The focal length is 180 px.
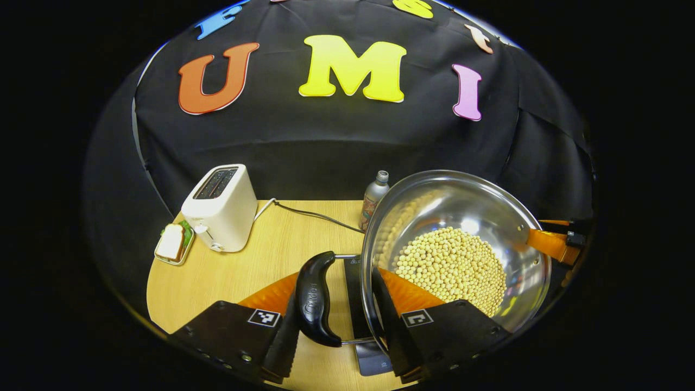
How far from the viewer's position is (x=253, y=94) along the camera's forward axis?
385mm

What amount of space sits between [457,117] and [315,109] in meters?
0.529

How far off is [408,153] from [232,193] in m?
0.589

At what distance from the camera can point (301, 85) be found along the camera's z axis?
411 millimetres

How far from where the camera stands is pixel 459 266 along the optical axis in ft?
0.541

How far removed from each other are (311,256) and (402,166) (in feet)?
1.613

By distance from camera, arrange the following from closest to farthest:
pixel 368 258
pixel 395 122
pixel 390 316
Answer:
1. pixel 390 316
2. pixel 368 258
3. pixel 395 122

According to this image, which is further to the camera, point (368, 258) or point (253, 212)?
point (253, 212)

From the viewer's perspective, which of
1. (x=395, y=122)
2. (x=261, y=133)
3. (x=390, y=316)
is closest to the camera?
(x=390, y=316)

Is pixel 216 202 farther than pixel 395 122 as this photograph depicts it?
No

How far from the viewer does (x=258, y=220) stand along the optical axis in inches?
17.51

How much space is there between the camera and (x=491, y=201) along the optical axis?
18.3 cm

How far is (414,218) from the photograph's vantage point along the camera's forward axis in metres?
0.198

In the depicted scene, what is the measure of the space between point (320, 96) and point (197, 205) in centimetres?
47.3

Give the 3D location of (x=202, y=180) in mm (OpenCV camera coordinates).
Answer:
(-370, -53, 329)

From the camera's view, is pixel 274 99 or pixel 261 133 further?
pixel 261 133

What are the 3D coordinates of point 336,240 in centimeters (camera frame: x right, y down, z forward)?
(-2.6, 12.1, 42.6)

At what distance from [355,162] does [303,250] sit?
1.255ft

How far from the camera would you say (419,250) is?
0.602 ft

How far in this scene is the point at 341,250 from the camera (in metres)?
0.404

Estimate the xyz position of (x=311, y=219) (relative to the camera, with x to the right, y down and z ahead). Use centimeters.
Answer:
(-10.0, 6.6, 47.5)

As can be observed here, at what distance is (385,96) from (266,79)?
0.386 metres

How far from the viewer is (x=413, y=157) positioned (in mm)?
615
